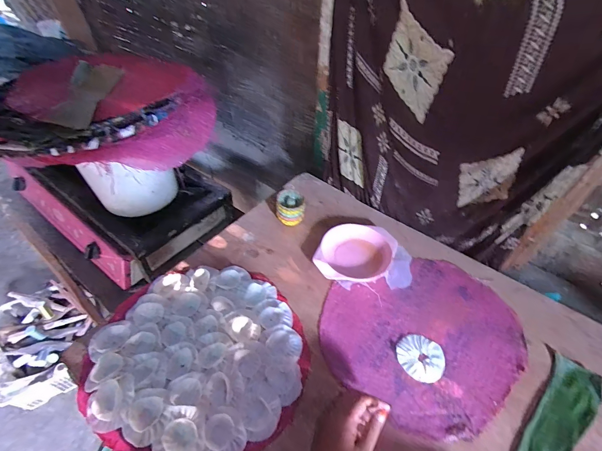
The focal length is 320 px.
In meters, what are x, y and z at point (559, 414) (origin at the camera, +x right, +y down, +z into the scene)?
(0.403, 0.295, 0.482)

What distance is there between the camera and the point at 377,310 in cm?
59.9

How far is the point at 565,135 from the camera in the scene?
482 millimetres

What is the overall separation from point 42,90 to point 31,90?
0.125 ft

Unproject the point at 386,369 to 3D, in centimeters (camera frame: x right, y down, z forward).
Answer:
(14.4, 24.2, 52.8)

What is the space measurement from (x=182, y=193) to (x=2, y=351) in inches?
43.14

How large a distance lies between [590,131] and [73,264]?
1.243 m

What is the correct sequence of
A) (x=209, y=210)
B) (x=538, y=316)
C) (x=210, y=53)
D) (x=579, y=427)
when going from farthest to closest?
(x=210, y=53) > (x=209, y=210) > (x=538, y=316) > (x=579, y=427)

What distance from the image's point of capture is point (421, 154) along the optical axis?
64.6 centimetres

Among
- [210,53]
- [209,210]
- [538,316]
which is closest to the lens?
[538,316]

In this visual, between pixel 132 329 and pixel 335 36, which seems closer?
pixel 132 329

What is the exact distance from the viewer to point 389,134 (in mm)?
674

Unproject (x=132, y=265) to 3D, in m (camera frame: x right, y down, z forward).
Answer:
(-0.431, 0.102, 0.819)

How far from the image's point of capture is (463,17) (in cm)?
47.7

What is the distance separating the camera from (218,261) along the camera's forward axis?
653mm

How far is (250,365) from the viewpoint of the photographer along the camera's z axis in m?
0.514

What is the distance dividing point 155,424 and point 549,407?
0.599 m

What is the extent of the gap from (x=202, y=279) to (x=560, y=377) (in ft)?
2.126

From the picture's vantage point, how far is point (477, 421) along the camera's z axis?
477 millimetres

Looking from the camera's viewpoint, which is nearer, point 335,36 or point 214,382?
point 214,382

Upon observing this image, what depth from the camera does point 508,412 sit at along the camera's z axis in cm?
48.6

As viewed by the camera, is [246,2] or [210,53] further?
[210,53]

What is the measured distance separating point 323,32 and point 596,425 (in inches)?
33.36
